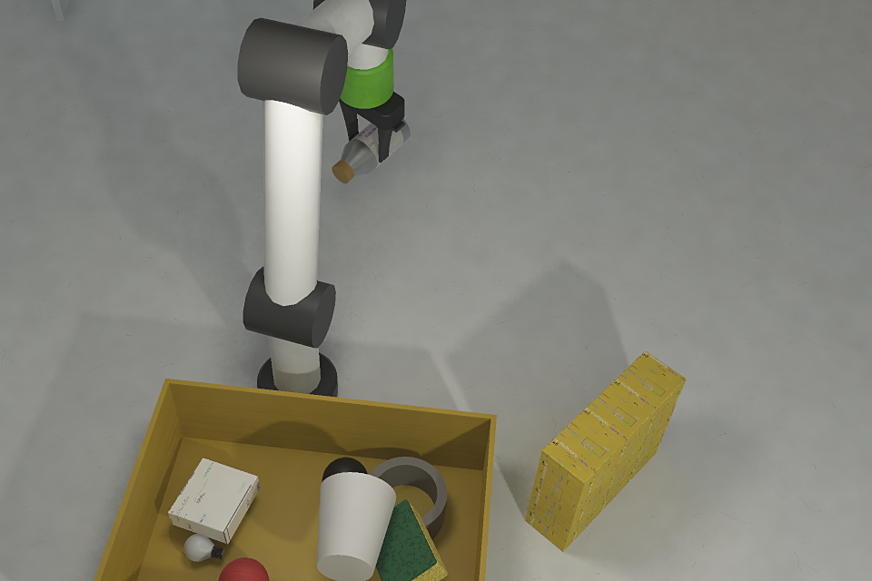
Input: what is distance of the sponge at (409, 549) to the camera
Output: The camera is 1.06 metres from the sponge at (409, 549).
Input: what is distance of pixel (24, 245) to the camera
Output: The camera is 1.47 metres from pixel (24, 245).
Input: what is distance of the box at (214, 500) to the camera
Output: The camera is 1.14 metres from the box at (214, 500).
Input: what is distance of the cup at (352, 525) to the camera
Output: The camera is 1.03 metres from the cup at (352, 525).
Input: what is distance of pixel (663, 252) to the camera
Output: The camera is 1.52 metres from pixel (663, 252).
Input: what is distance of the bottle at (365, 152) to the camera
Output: The camera is 1.32 metres from the bottle at (365, 152).
